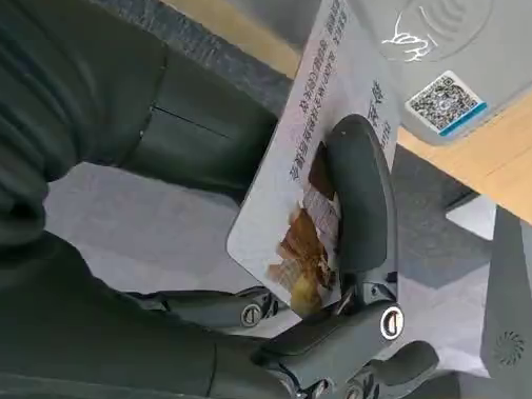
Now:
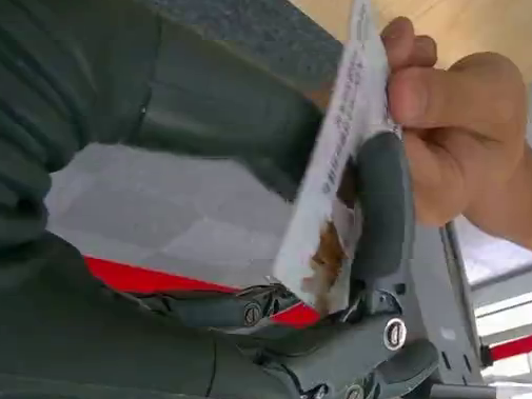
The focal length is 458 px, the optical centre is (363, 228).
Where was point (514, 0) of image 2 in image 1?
out of view
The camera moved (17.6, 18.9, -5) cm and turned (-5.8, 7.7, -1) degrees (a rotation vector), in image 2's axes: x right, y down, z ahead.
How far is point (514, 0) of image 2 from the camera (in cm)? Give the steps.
Match in image 1: out of view, so can't triangulate
Depth ≈ 45.0 cm
